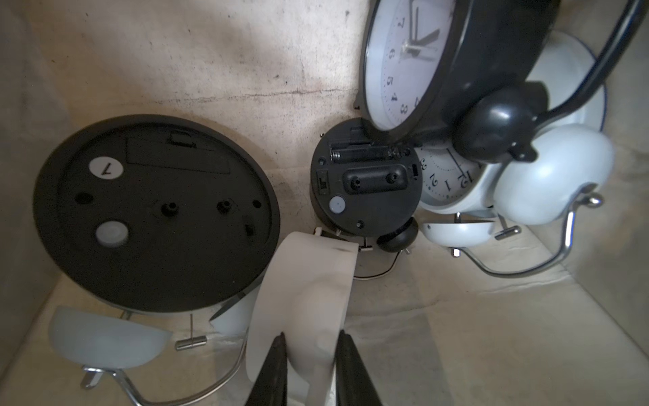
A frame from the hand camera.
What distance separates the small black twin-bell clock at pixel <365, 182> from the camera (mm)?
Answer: It's about 176 mm away.
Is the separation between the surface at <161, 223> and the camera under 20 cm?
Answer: yes
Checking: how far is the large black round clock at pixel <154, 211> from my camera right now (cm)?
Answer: Roughly 13.0 cm from the viewpoint.
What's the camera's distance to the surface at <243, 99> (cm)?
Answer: 18.9 cm, roughly.
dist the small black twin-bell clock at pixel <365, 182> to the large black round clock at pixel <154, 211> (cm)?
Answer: 13.9 cm
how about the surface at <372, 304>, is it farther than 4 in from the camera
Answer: yes
